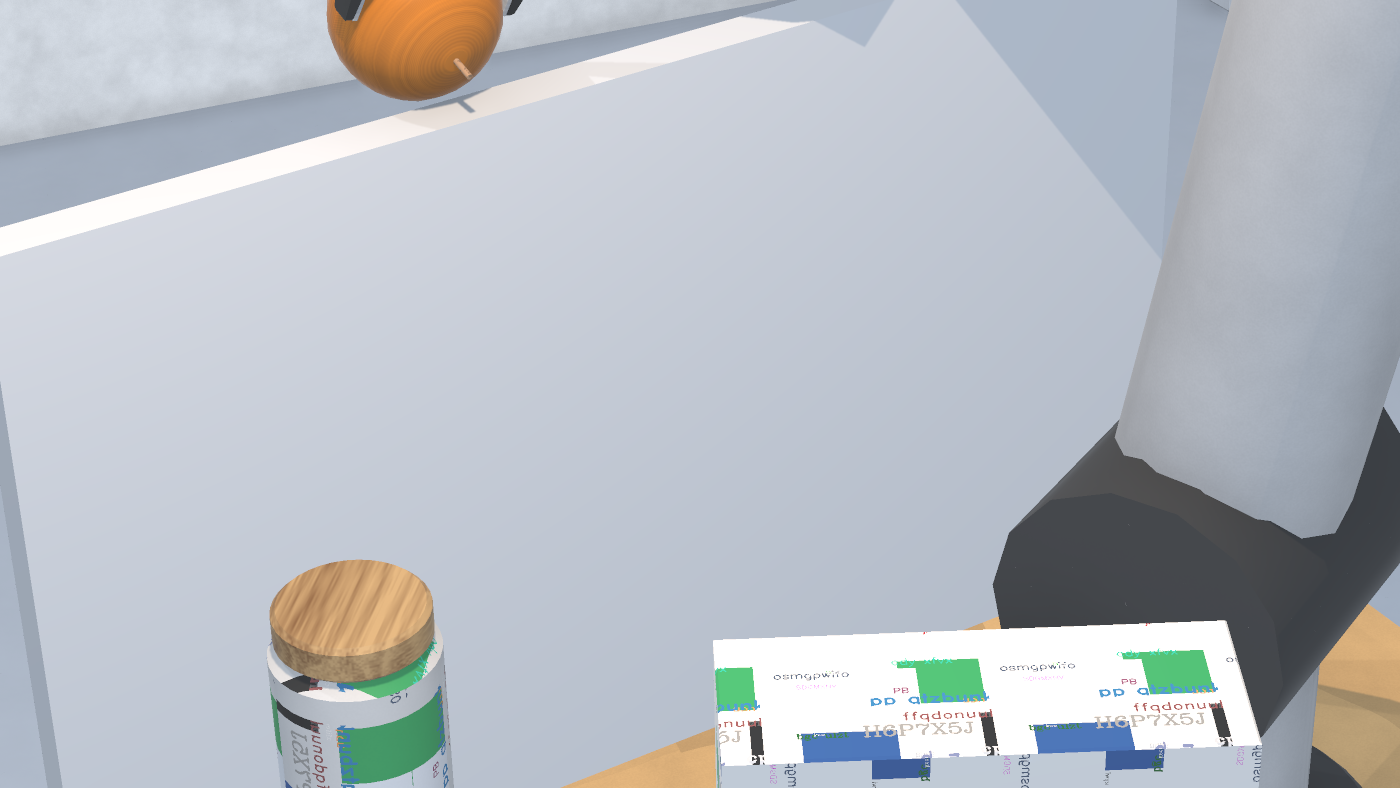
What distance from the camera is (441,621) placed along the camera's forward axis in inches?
54.27

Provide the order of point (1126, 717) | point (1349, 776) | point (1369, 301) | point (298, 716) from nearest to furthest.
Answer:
1. point (1126, 717)
2. point (1369, 301)
3. point (298, 716)
4. point (1349, 776)

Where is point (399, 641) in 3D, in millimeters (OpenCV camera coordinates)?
(-105, 87, 1176)

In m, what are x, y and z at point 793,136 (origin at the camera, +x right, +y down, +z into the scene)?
(0.038, -0.104, 1.361)

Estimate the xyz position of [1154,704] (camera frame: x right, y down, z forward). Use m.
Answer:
(0.135, 0.092, 1.001)

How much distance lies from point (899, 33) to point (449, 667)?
0.320 meters

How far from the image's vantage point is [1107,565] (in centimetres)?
114.1

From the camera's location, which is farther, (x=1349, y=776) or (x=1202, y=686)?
(x=1349, y=776)

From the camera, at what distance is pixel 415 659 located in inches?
46.66

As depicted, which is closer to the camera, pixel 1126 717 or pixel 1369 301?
pixel 1126 717

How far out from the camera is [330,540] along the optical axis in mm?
1328

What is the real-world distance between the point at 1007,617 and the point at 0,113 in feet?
8.875

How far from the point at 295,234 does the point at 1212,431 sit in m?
0.357

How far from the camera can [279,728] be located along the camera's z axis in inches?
47.38

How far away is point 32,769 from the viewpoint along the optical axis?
109.49 inches

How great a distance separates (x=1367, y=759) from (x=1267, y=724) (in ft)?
0.722

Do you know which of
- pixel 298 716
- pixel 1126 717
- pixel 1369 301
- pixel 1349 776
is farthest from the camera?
pixel 1349 776

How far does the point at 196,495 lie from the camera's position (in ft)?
4.212

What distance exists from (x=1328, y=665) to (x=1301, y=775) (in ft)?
0.603

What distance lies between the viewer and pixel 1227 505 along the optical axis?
1126 mm

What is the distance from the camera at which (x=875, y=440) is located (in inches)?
57.64

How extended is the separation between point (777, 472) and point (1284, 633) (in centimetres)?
36.2
